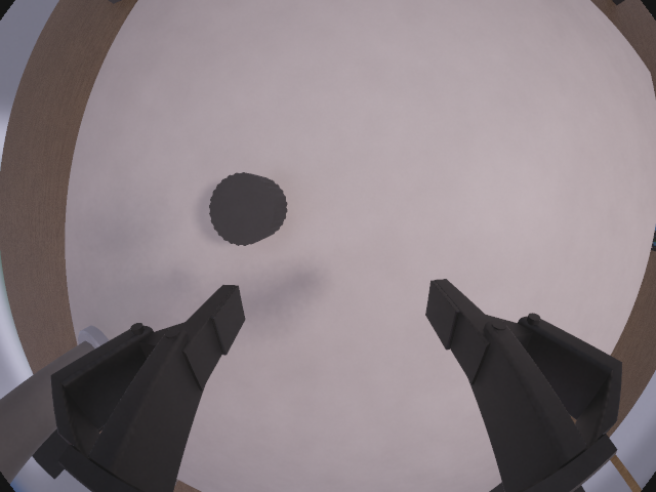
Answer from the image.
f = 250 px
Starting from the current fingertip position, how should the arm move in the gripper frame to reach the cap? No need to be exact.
Move the gripper 5 centimeters to the left, 3 centimeters up and 5 centimeters forward.
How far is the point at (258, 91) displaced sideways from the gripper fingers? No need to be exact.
About 5 centimeters to the left.
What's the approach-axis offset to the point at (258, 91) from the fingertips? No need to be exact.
The point at (258, 91) is 9 centimeters ahead.
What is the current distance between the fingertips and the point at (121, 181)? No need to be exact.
Close to 23 centimeters.
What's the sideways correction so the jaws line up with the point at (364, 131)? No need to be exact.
Roughly 2 centimeters to the right.
